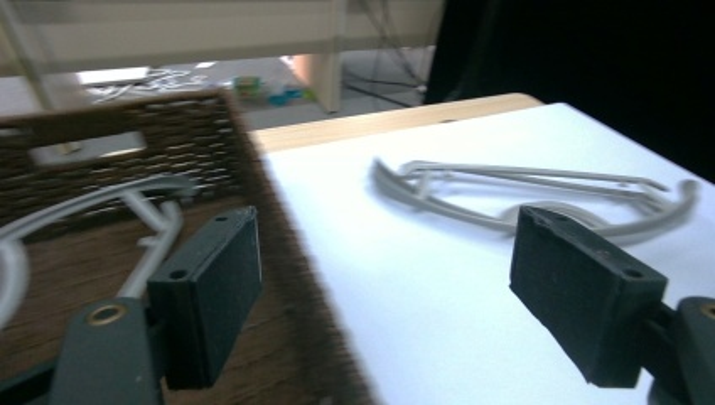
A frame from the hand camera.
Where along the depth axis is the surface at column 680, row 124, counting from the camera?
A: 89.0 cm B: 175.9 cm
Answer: A
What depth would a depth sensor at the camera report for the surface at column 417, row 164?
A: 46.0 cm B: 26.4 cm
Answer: A
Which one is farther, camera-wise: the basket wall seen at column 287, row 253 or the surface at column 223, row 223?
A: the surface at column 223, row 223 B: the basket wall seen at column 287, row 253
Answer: B
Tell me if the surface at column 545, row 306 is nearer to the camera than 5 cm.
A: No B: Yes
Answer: A
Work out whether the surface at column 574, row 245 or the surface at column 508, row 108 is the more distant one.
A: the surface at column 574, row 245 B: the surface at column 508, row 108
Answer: B
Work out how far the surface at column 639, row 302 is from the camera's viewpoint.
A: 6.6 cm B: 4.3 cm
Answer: A
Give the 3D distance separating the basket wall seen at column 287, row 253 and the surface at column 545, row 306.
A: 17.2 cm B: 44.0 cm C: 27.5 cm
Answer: A
